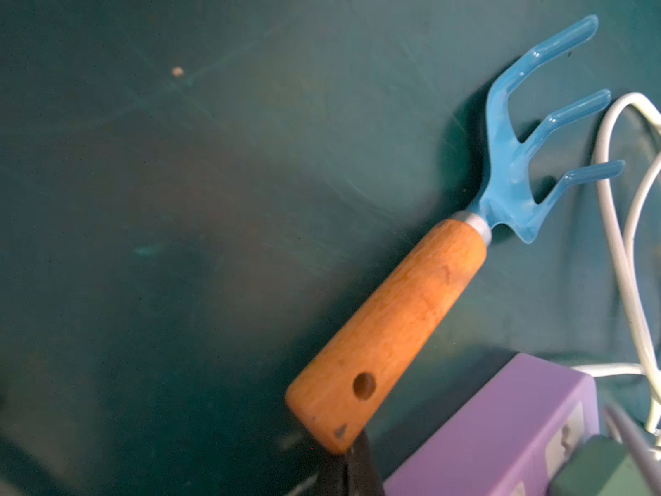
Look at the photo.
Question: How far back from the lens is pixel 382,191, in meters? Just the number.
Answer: 0.10

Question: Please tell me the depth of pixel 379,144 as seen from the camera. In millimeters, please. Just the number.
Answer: 98

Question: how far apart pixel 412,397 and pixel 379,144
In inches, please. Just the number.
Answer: 4

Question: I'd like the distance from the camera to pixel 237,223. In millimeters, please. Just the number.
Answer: 78

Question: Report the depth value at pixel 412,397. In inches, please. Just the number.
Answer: 4

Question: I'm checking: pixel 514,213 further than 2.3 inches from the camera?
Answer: yes

